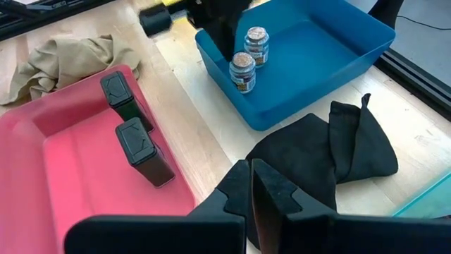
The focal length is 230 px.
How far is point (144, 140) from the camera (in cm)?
24.6
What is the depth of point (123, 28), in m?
0.489
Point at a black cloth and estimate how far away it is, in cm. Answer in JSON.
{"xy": [325, 154], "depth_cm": 25.9}
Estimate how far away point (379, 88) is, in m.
0.361
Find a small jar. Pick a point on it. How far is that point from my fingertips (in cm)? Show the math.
Where the fingertips would meet: pixel (248, 167), depth ≈ 10.9 cm
Small jar: pixel (242, 67), depth ≈ 32.8 cm
Ahead = object depth − fingertip depth = 32.8 − 10.9 = 21.9 cm
Right of the fingertips ≈ 1.3 cm
Down from the fingertips ≈ -10.6 cm
Straight-line distance = √(ahead² + right² + down²) = √(21.9² + 1.3² + (-10.6)²) = 24.4 cm
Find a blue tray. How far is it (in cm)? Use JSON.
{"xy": [329, 39], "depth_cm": 42.4}
